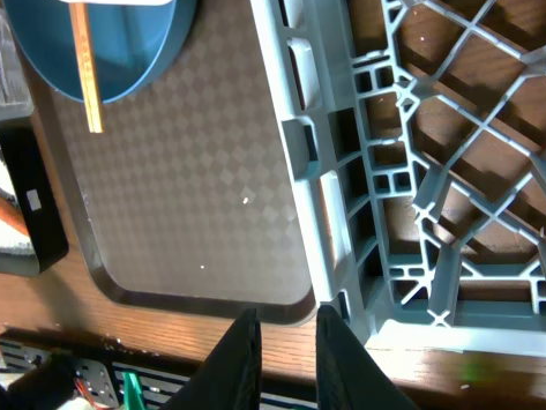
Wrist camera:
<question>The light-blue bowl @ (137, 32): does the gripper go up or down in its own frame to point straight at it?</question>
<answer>up</answer>
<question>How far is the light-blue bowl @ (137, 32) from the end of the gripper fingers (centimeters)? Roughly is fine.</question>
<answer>roughly 31cm</answer>
